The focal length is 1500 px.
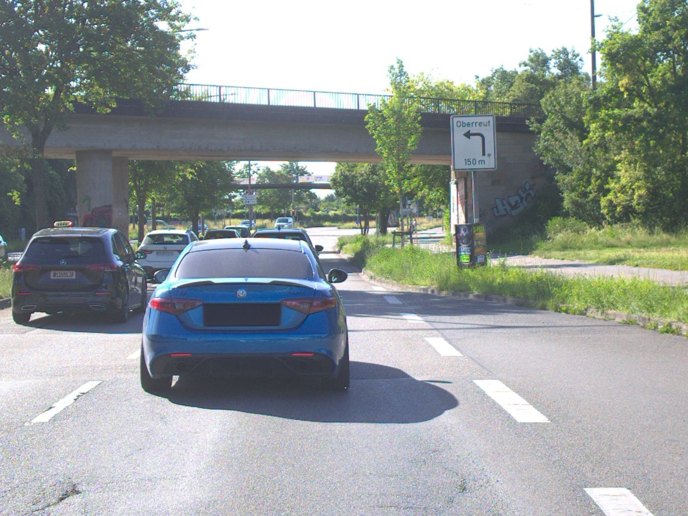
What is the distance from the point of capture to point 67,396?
13585mm

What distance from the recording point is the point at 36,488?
8807 millimetres

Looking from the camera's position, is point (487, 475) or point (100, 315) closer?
point (487, 475)

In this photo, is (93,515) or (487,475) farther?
(487,475)

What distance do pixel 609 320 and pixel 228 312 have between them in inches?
497

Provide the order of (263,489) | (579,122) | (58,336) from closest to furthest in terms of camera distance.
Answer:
1. (263,489)
2. (58,336)
3. (579,122)

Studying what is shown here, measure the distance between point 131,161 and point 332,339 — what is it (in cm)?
5142

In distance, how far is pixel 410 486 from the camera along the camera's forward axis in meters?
9.00

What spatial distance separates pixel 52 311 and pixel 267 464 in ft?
44.7

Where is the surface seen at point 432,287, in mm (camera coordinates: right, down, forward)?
(2054, 673, 34819)

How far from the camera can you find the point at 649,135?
57955mm

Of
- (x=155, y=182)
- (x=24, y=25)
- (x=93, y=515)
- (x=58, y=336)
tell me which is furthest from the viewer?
(x=155, y=182)

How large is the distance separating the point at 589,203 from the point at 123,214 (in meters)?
18.9

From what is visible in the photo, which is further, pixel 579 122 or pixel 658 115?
pixel 579 122

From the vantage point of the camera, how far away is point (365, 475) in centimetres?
938

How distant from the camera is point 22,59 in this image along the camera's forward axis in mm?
37327

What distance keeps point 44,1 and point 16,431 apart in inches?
1151

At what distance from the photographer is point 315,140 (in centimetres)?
6302

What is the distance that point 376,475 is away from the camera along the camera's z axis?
30.9 feet

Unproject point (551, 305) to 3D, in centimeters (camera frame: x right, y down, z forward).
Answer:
(373, 86, 2706)

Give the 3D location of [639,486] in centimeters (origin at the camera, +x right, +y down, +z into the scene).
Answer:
(176, 135, 899)

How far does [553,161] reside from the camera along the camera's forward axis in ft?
237

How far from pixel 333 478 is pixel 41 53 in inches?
1179
